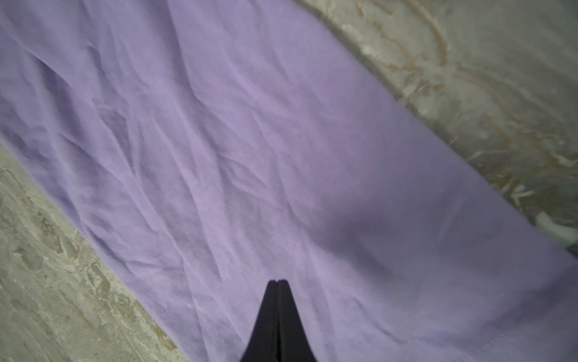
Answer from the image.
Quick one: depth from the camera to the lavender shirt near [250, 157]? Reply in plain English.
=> The camera is separated from the lavender shirt near [250, 157] by 13.4 centimetres.
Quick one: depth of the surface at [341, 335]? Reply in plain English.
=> The camera is separated from the surface at [341, 335] by 13.7 centimetres.
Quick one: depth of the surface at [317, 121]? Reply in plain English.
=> The camera is separated from the surface at [317, 121] by 12.5 centimetres.
